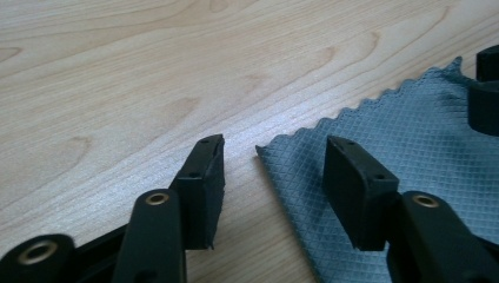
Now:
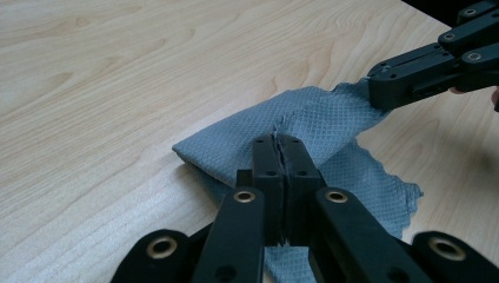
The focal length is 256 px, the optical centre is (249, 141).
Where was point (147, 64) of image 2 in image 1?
[307, 95]
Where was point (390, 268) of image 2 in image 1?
on the gripper
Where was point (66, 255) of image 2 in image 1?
out of view
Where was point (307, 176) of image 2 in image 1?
on the gripper
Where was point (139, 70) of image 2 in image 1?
[295, 106]
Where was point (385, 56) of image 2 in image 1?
out of view
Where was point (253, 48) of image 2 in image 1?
hidden
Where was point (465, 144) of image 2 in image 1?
out of view
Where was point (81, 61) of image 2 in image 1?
[213, 78]
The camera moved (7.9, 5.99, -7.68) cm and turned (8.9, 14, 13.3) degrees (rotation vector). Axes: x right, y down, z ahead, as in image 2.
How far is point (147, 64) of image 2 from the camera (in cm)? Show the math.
Match in image 1: (307, 95)
Lens distortion: small
Corrected for the turn = (307, 95) rotated by (-8.9, -14, -13.3) degrees = (236, 131)
Shift in x = 236 - 147 = 89 px
Pixels from centre = 236 - 249 = -13 px
Depth = (focal length · move right - pixels from centre · move ahead) / shift = (256 · 7.9 - (-13) · (-7.68)) / 89 = (2022.4 - 99.84) / 89 = 1922.56 / 89 = 21.6 cm
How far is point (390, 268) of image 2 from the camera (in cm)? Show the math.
Match in image 1: it moves with the camera, so can't triangulate
Depth ≈ 4.7 cm
